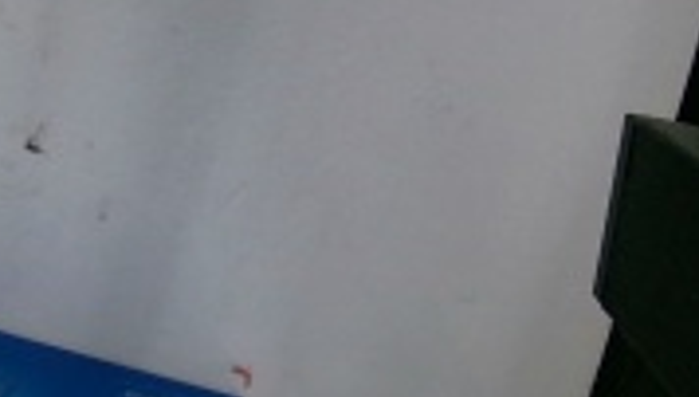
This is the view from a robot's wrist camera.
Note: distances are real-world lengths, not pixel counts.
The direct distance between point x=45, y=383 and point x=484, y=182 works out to 7.8 inches.
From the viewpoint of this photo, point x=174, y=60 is 13.7 inches away.
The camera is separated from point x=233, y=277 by 14.5 inches.
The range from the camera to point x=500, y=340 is 15.1 inches.
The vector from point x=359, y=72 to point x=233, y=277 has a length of 4.0 inches.
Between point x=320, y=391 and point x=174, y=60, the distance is 6.2 inches.
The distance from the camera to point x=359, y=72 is 14.0 inches.
